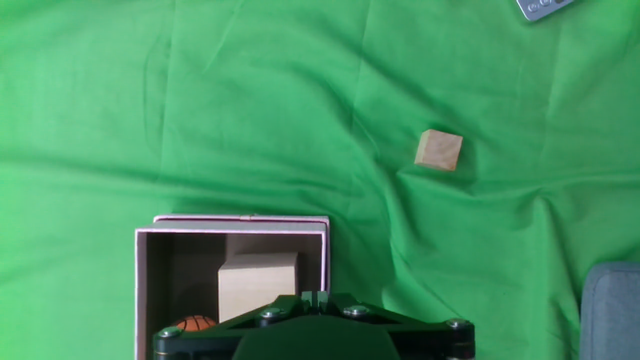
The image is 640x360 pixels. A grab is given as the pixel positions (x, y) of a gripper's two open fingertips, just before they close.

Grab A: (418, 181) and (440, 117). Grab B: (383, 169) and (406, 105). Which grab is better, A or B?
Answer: A

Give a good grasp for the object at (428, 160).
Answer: [[407, 144], [463, 159]]

